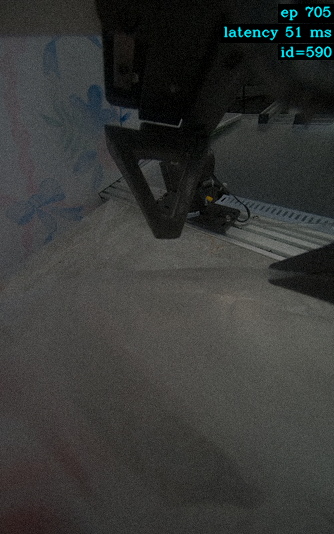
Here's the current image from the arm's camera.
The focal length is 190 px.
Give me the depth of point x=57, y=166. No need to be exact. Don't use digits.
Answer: Forty-seven centimetres.
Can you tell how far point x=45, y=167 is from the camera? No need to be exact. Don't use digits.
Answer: Forty-six centimetres.
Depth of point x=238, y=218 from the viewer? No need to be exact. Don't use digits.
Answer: Thirty-nine centimetres.
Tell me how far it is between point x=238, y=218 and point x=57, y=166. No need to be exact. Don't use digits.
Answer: Forty-four centimetres.
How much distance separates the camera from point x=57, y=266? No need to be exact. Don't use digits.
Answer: Forty-one centimetres.
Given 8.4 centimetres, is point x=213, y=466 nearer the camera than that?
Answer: No.
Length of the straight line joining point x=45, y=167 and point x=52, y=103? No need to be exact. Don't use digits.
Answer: Thirteen centimetres.
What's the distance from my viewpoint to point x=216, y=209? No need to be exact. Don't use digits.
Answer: Forty centimetres.
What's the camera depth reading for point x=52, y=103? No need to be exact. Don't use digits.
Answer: Forty-two centimetres.
